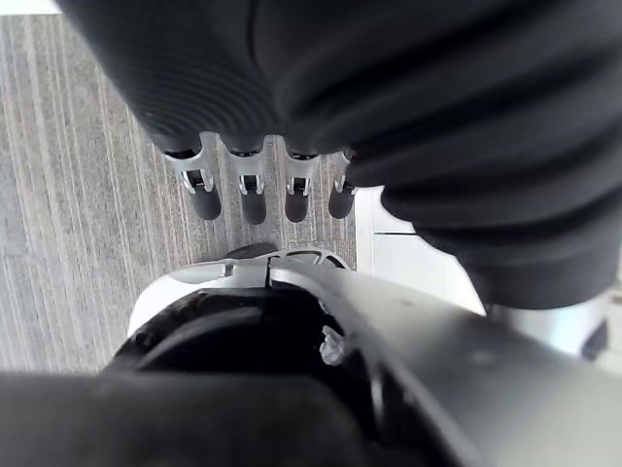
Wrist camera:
the depth at the grey wood-grain floor at pixel x=68, y=195? -> roughly 51.4 cm
closer to camera: the spot at x=499, y=395 or the spot at x=49, y=282? -> the spot at x=499, y=395
From the grey wood-grain floor at pixel x=68, y=195, how far is the spot at x=49, y=282? -> roughly 15.7 cm
